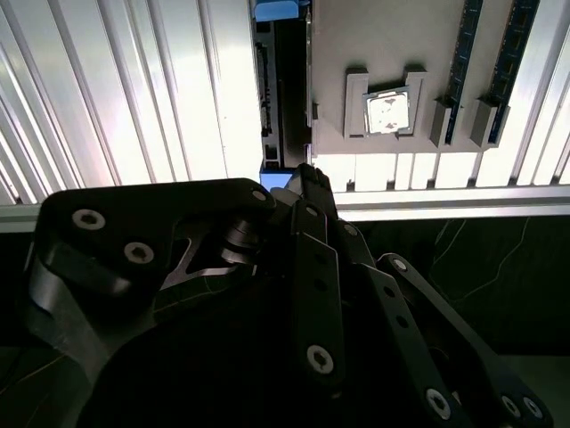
depth from camera for the disk at pixel (x=280, y=99)
Report lengths in centimeters. Return JSON.
Answer: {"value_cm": 16}
Please verify whether the lens is less than 260 centimetres from the point at (x=451, y=232). Return JSON.
Answer: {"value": true}
By how much does the camera's distance to the point at (x=553, y=355) exceed its distance to the point at (x=189, y=203), in centimeters? Return JSON.
Answer: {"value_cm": 169}
